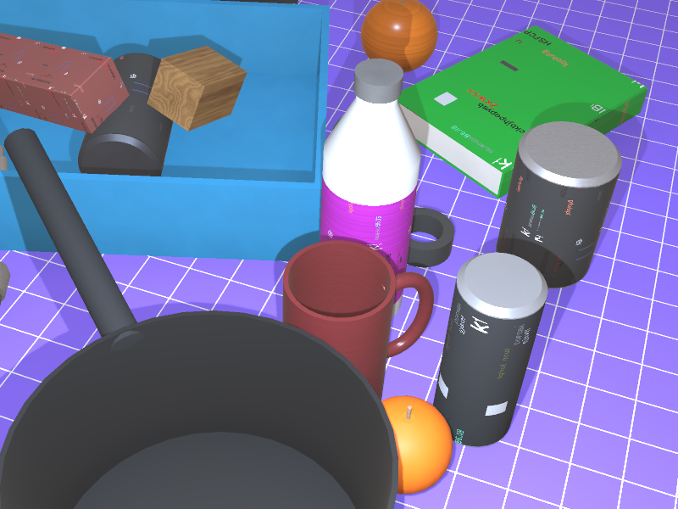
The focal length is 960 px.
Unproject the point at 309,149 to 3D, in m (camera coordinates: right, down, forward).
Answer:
(-0.026, -0.092, 0.844)

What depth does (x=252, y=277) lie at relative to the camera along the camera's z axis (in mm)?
733

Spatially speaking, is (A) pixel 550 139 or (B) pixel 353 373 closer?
(B) pixel 353 373

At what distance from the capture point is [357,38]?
983 millimetres

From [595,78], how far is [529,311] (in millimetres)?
429

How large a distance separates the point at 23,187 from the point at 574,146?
400 millimetres

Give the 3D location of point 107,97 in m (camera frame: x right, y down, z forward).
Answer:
(-0.182, -0.123, 0.753)

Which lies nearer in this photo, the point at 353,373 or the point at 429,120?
the point at 353,373

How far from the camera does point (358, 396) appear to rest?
53.2 centimetres

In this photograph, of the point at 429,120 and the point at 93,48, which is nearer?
the point at 429,120

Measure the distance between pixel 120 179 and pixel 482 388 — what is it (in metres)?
0.301

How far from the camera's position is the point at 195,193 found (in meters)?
0.700

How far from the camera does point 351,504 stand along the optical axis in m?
0.592

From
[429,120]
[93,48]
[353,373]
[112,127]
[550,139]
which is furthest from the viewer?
[93,48]

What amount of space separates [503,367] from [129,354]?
220 millimetres

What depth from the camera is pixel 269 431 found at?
2.029ft

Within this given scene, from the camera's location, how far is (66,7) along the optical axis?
878 millimetres

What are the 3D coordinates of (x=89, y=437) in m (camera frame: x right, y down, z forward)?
(-0.148, 0.108, 0.568)

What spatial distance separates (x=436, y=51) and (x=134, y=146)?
0.365 metres

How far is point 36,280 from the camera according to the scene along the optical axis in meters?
0.721

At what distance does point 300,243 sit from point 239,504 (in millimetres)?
220

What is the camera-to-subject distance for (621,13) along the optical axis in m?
1.044

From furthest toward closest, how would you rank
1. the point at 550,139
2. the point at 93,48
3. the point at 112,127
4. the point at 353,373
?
the point at 93,48 → the point at 112,127 → the point at 550,139 → the point at 353,373
